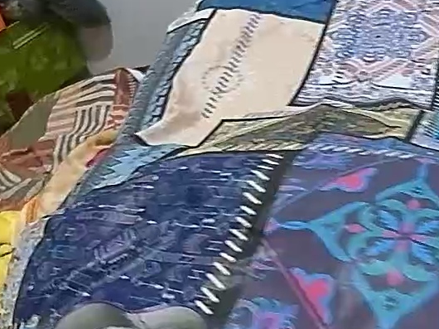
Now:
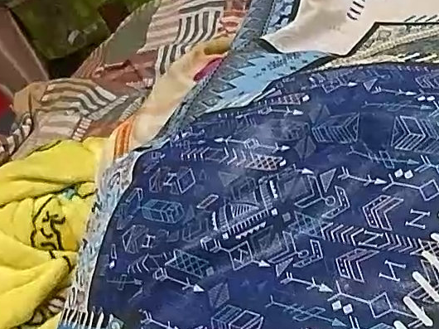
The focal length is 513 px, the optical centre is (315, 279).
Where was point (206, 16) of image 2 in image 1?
[98, 110]
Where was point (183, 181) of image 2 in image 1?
[78, 232]
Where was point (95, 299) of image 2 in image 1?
[18, 314]
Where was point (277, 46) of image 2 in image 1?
[147, 141]
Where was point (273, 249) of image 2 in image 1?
[131, 267]
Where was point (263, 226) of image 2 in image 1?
[125, 255]
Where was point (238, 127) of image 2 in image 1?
[113, 197]
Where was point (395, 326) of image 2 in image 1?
[196, 303]
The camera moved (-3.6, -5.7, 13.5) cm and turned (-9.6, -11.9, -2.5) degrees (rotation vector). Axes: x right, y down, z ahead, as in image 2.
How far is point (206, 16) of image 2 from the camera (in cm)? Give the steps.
Match in image 1: (98, 110)
Lens distortion: too large to triangulate
Estimated depth ≈ 85.0 cm
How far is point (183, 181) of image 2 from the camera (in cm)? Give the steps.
Match in image 1: (78, 232)
Lens distortion: too large to triangulate
Estimated depth ≈ 25.8 cm
